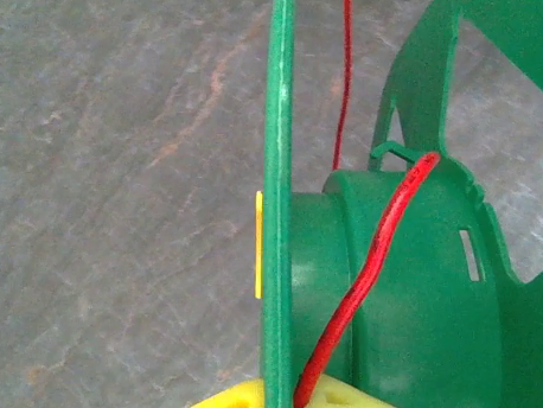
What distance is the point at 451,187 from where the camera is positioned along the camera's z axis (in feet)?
0.50

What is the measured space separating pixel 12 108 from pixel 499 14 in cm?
47.9

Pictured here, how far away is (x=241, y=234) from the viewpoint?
0.41 meters

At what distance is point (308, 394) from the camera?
7.9cm

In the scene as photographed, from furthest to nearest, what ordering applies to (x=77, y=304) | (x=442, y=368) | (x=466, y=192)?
(x=77, y=304) → (x=466, y=192) → (x=442, y=368)

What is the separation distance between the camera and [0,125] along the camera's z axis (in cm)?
48.1

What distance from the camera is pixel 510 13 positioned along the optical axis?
0.13 meters

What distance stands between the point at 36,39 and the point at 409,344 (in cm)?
50.9

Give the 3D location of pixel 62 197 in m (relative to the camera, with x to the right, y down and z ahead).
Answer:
(-0.200, -0.006, 0.453)

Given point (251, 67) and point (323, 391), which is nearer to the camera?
point (323, 391)

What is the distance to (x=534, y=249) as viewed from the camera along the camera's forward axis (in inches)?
14.49

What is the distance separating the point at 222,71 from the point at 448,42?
0.31 metres

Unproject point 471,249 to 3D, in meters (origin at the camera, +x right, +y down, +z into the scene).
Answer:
(0.059, 0.014, 0.136)

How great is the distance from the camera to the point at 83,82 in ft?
1.55

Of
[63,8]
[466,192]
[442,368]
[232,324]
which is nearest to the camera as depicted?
[442,368]

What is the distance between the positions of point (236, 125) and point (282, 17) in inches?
14.42

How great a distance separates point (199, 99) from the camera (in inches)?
17.58

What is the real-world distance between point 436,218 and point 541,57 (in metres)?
0.05

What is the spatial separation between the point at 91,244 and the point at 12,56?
22.2 centimetres

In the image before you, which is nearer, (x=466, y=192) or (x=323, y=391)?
(x=323, y=391)

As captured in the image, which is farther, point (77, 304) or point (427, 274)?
point (77, 304)

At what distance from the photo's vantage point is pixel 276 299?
6.0cm

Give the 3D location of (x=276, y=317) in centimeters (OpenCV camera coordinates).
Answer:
(0.1, 1.5, 6.0)
